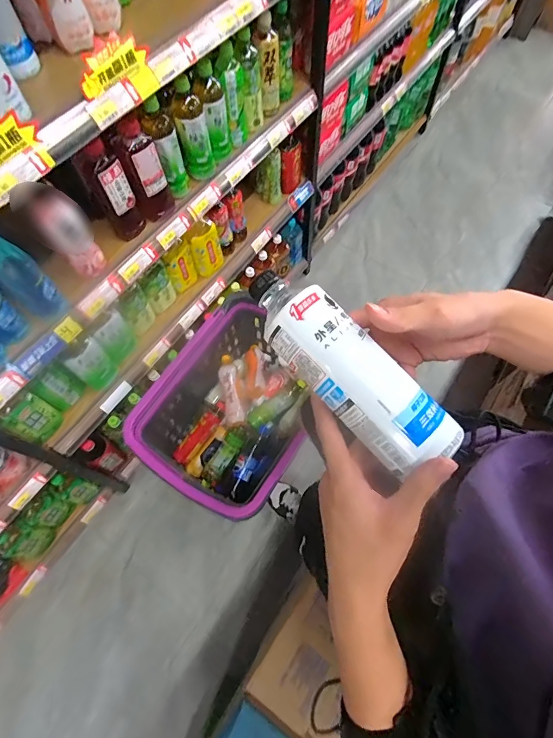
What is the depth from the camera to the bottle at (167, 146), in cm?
82.0
